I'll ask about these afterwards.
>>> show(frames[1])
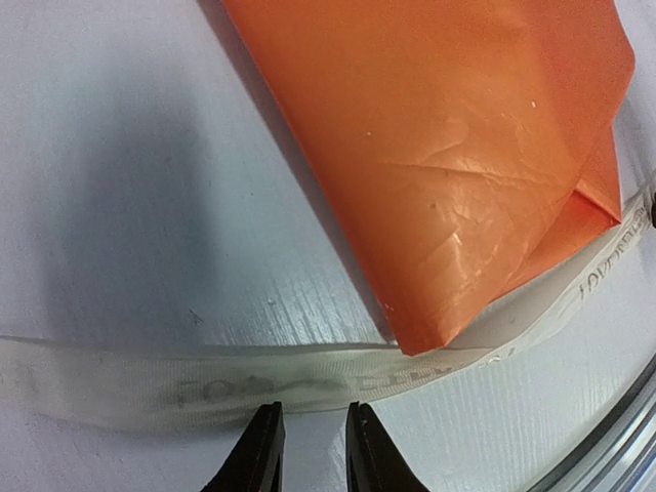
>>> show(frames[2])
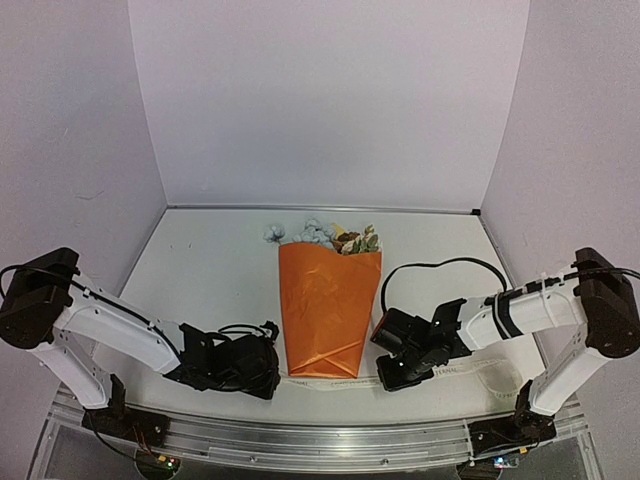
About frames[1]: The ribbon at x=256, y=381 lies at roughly 9.6 cm from the camera.
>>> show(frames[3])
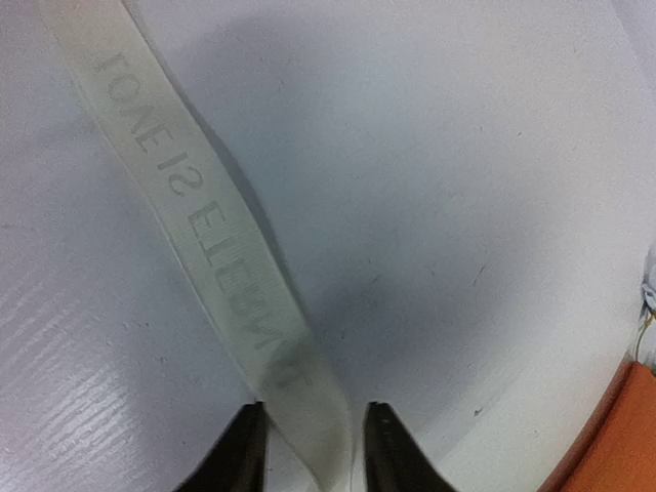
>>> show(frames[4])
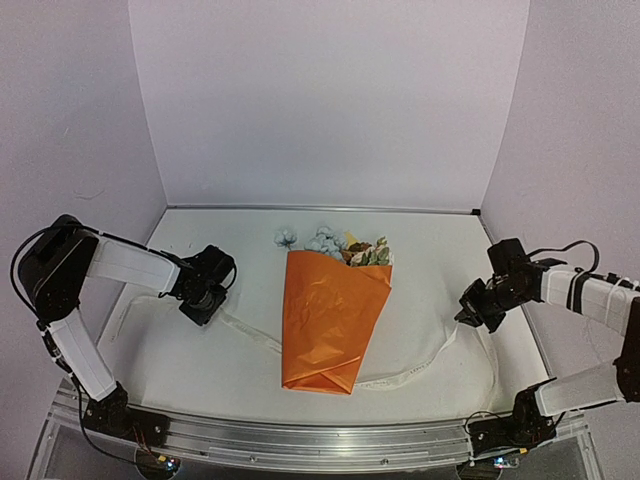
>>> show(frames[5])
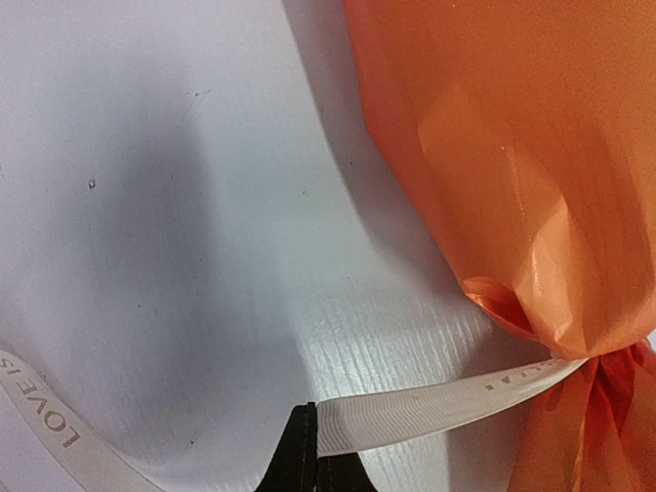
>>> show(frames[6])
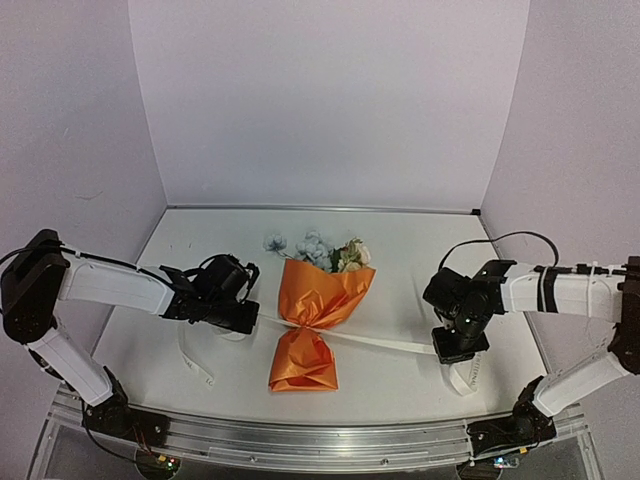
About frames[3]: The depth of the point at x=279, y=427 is 9.6 cm.
